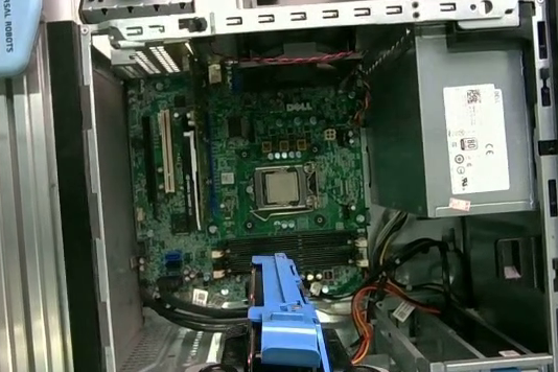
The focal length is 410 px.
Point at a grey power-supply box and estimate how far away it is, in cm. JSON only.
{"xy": [451, 148], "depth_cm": 29.7}
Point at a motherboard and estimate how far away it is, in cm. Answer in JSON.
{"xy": [245, 172], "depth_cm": 43.5}
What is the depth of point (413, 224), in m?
0.447
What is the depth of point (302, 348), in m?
0.122
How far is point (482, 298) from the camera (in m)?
0.414
